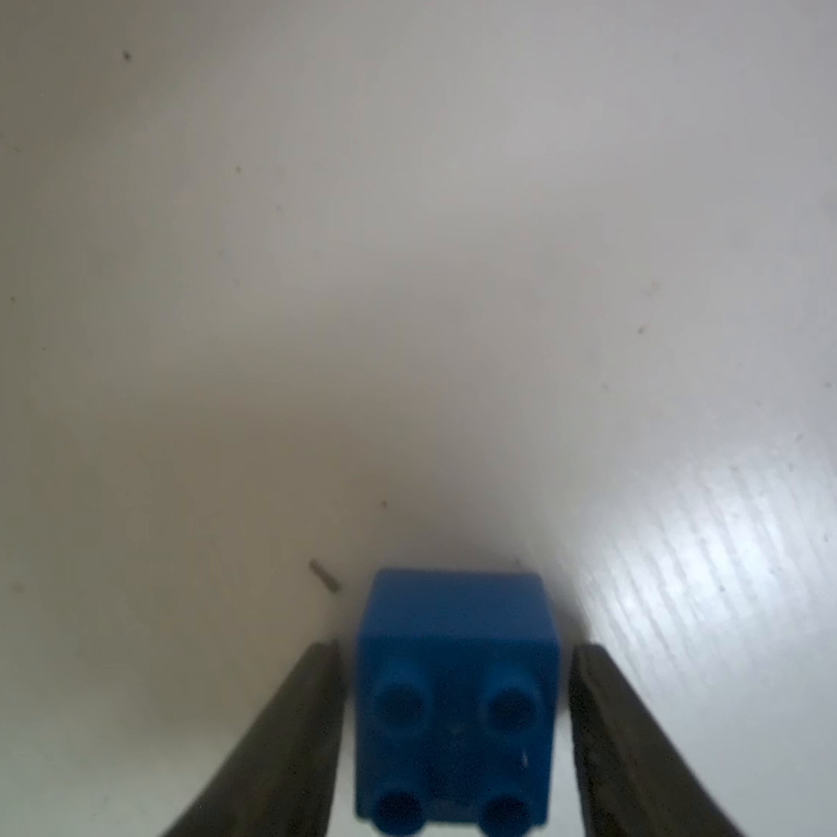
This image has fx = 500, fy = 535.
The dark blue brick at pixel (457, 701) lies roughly 20mm from the fingertips.
